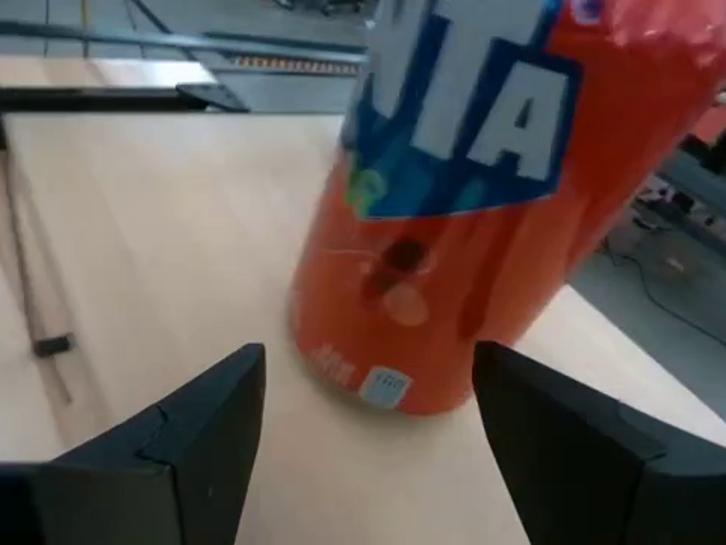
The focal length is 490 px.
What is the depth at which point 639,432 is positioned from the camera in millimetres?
67

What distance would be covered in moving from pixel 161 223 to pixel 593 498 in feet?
0.506

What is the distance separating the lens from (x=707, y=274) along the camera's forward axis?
2.598 m

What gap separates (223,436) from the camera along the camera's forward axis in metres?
0.074

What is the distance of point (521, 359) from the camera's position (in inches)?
3.75

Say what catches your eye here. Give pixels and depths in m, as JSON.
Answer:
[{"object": "orange can", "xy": [484, 197], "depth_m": 0.096}]

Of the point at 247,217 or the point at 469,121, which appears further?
the point at 247,217

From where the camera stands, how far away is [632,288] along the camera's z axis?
7.334 feet

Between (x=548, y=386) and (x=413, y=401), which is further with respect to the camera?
(x=413, y=401)

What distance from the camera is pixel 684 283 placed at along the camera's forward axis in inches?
95.83

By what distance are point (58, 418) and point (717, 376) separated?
2273 mm

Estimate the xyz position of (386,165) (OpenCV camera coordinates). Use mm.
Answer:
(5, -22, 100)

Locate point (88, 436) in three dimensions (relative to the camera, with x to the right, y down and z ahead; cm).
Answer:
(-14.4, 8.6, 24.6)

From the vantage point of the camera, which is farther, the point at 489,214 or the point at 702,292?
the point at 702,292

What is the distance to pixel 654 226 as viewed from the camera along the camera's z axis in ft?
8.885

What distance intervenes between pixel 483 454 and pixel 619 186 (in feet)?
0.283

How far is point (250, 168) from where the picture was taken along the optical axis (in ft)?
0.711

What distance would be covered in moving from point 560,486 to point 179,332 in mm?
106
